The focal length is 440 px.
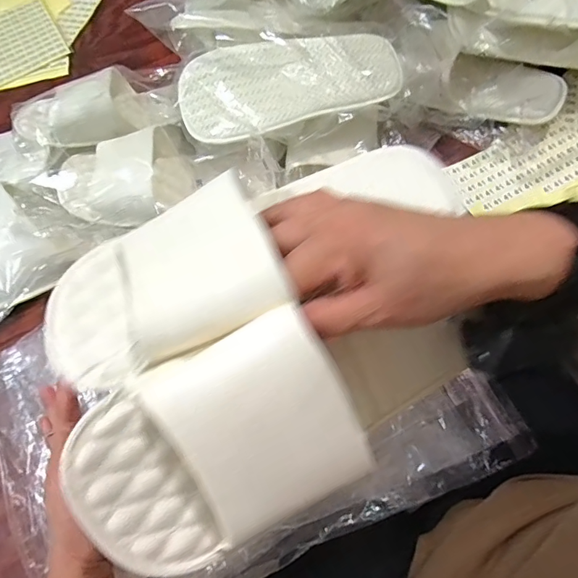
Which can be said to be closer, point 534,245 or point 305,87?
point 534,245

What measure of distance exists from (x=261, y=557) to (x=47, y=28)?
778 millimetres

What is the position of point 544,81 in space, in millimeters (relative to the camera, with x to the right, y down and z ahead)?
(290, -236, 495)

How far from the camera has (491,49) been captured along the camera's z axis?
46.8cm

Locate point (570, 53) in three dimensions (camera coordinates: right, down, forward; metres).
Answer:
(0.301, -0.252, 0.468)

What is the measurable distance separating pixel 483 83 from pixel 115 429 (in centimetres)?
52.1

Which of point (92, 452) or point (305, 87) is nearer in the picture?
point (92, 452)

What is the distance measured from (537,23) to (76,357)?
520 mm

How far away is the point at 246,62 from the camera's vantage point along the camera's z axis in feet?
1.473

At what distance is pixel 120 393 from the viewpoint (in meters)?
0.227

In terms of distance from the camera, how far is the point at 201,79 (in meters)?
0.458

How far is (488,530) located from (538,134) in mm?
421

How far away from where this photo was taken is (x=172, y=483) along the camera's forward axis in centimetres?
23.4

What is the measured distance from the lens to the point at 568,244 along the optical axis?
0.211m

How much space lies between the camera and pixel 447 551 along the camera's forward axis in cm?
35.7

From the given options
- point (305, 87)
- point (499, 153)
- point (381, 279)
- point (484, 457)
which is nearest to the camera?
point (381, 279)

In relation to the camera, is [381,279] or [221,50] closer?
[381,279]

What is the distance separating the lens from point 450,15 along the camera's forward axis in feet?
1.582

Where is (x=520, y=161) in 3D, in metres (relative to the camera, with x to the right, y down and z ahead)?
(0.263, -0.144, 0.494)

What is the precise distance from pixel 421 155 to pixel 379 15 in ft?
1.107

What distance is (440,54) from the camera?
1.563 feet

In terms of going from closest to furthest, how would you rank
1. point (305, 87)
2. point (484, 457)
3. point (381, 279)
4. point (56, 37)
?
point (381, 279)
point (484, 457)
point (305, 87)
point (56, 37)

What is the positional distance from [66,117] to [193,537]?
0.432 metres
